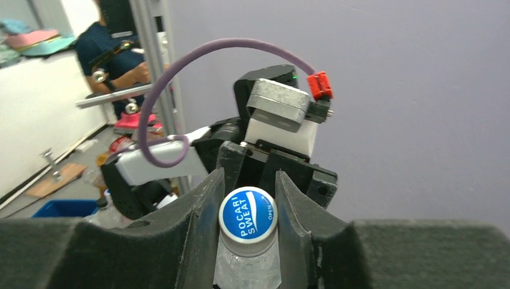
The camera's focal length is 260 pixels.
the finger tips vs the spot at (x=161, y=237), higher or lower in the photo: higher
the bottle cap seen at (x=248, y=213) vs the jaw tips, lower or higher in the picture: lower
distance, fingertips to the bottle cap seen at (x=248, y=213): 32 mm
